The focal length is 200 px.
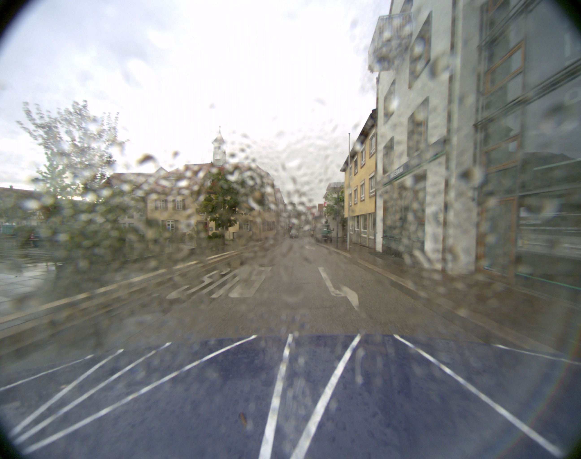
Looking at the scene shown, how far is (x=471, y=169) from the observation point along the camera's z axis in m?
6.13

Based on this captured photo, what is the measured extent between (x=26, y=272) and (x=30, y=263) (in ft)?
7.72

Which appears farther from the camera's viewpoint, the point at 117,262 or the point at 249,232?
the point at 249,232

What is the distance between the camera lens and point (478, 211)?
6.14 metres

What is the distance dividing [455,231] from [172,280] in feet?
30.0

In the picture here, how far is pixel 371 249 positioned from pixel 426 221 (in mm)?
8509

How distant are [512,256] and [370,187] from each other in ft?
42.0

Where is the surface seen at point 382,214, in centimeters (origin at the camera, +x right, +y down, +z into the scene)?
(589, -110, 1323)

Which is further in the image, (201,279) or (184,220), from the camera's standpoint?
(184,220)

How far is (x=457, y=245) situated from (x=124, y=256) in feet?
43.1

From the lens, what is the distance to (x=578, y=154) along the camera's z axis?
13.2 ft

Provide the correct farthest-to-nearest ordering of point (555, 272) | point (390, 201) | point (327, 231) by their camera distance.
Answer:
point (327, 231) → point (390, 201) → point (555, 272)

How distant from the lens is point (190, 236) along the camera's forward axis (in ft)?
93.1

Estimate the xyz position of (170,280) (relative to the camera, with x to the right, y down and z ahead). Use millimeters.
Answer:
(-3987, 1600, 6728)

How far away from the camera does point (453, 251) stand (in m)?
6.32

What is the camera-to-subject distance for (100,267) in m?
7.73

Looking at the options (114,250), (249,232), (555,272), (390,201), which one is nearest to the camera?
(555,272)

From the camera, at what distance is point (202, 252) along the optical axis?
1465cm

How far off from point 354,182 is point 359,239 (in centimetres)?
683

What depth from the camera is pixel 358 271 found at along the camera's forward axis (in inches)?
311

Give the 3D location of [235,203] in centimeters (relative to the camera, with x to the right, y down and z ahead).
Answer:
(-551, -275, 1983)

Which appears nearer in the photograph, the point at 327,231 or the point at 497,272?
the point at 497,272

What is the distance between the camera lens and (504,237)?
617cm
